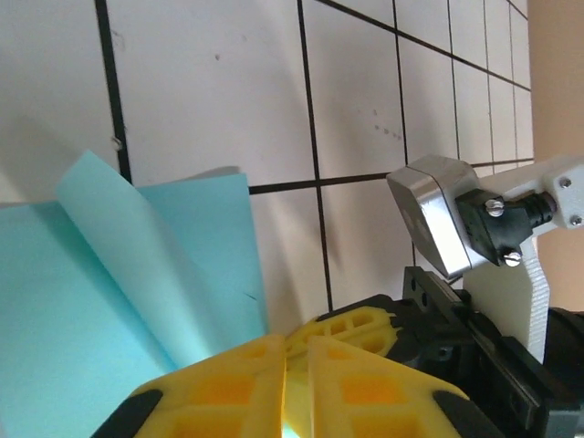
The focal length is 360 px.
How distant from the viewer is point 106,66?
0.393 ft

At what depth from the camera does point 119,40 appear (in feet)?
0.40

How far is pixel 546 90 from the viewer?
0.55 m

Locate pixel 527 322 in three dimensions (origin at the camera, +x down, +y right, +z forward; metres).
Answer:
(0.037, 0.088, 0.132)

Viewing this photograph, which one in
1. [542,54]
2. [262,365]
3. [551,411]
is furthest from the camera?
[542,54]

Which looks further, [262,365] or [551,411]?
[551,411]

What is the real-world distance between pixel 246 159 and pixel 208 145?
0.065ft

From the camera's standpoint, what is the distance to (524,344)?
134mm

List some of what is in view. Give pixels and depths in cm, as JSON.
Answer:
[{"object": "paper", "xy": [109, 310], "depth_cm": 12.0}]

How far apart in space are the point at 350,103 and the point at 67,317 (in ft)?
0.59

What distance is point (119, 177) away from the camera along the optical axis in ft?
0.40

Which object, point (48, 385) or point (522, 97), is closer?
point (48, 385)

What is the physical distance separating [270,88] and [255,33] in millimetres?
25

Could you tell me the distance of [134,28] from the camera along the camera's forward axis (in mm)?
126

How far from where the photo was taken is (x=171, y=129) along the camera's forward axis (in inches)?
5.34

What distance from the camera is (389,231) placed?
244mm

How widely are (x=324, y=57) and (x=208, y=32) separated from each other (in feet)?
0.24

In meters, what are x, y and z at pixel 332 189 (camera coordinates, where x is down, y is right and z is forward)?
(-0.018, 0.024, 0.202)
